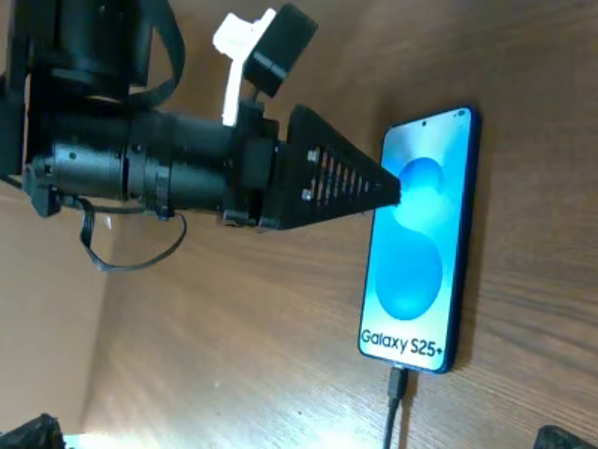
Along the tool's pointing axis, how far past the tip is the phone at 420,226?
Around 8.5 inches to go.
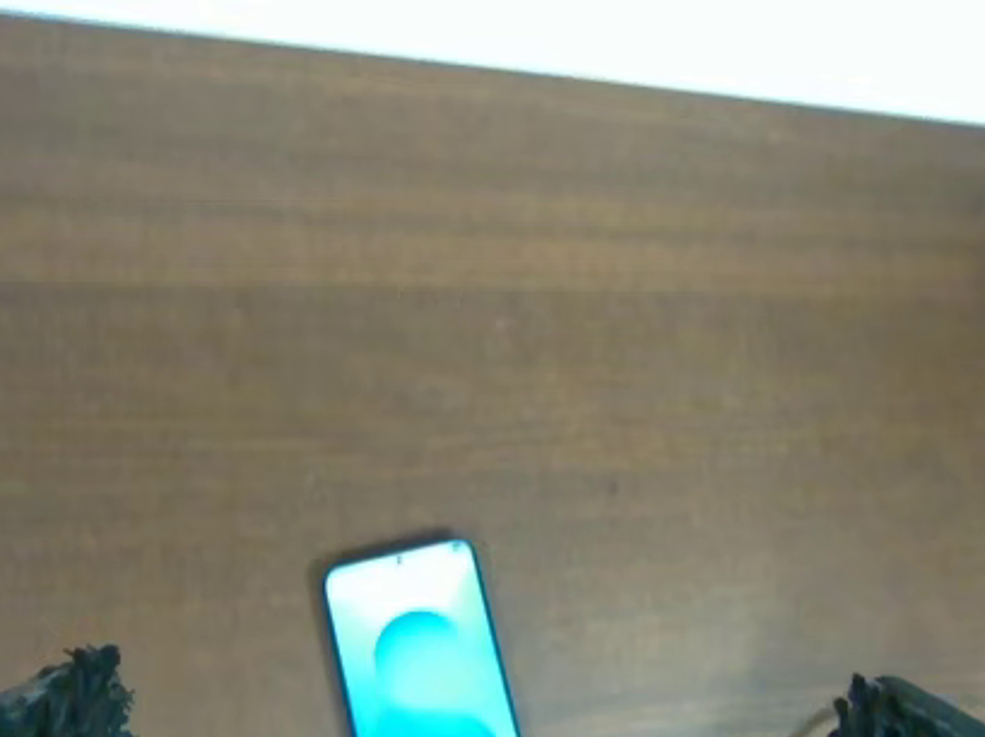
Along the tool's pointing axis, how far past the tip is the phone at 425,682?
Around 8.1 inches to go.
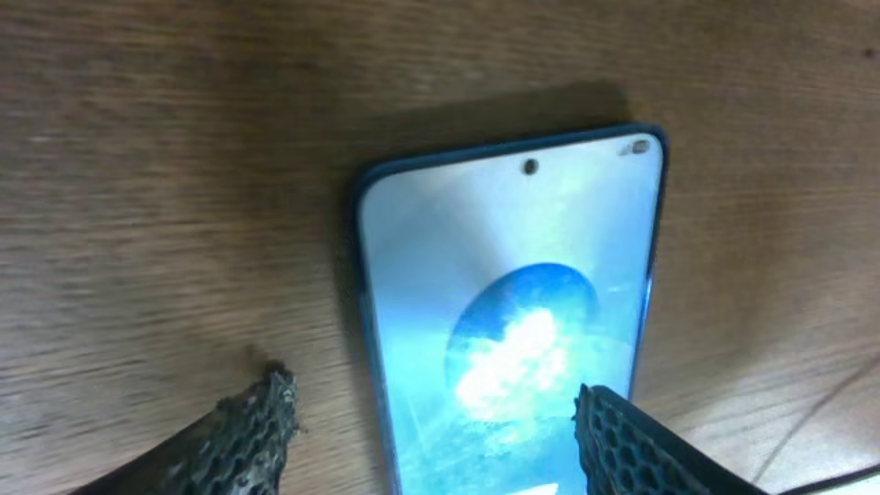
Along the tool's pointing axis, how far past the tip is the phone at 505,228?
Around 0.5 inches to go.
